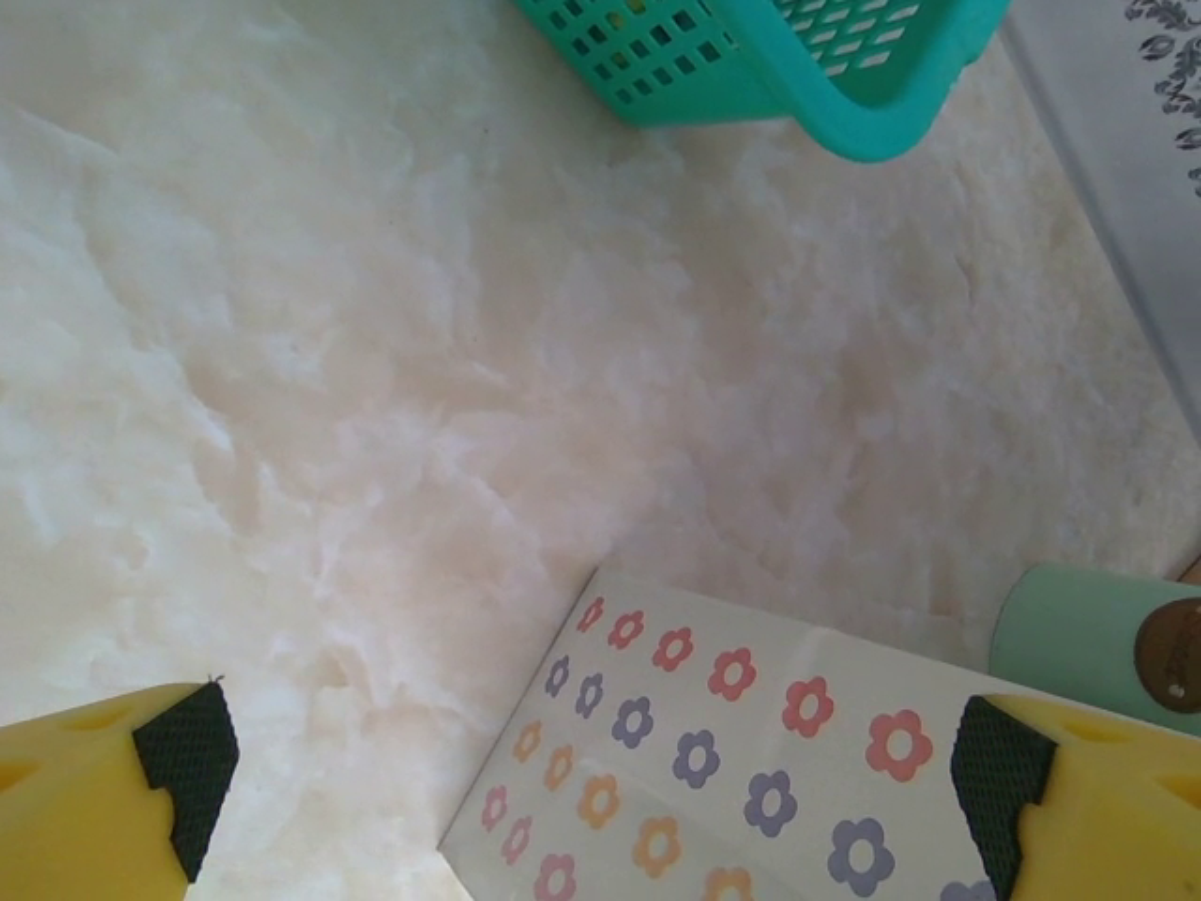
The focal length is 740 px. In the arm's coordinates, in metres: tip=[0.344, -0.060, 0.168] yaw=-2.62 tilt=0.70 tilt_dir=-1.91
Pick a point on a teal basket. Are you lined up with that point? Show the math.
Teal basket: at (866, 70)
Going straight down, the gripper lands at: (316, 558)
Gap right in the picture ≈ 0.132 m
Gap up in the picture ≈ 0.145 m
Picture right, in the arm's axes = (cos(yaw), sin(yaw)) = (cos(-2.62), sin(-2.62)) = (-0.867, -0.498)
Picture up, in the arm's axes = (-sin(yaw), cos(yaw)) = (0.498, -0.867)
Move = gap right × picture right + gap up × picture up = 0.132 × (-0.867, -0.498) + 0.145 × (0.498, -0.867) = (-0.042, -0.191) m
Goal = tip + move = (0.344, -0.060) + (-0.042, -0.191) = (0.302, -0.251) m
Distance to move = √((-0.042)² + (-0.191)²) = 0.196 m
Lined up (within 0.02 m)? 0.196 ≥ 0.02, so no
